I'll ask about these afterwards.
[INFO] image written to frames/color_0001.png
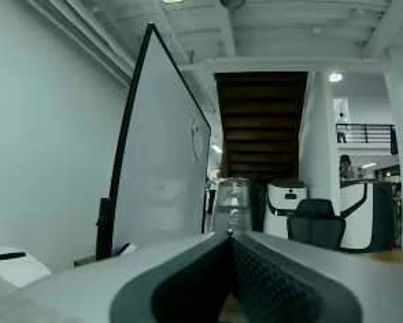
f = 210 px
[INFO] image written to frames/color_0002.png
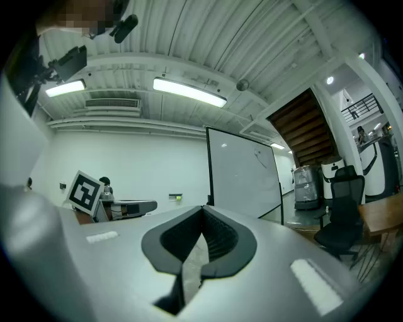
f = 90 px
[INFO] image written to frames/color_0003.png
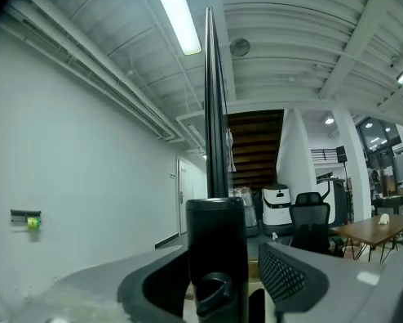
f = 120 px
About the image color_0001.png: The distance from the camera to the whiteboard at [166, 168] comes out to 2.8 feet.
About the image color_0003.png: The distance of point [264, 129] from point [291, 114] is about 2.0 feet.
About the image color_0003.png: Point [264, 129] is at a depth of 7.6 feet.
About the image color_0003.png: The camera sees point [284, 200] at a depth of 6.4 feet.
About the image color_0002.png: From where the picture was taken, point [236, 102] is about 6.1 feet away.
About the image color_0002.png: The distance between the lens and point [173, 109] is 6.4 feet.
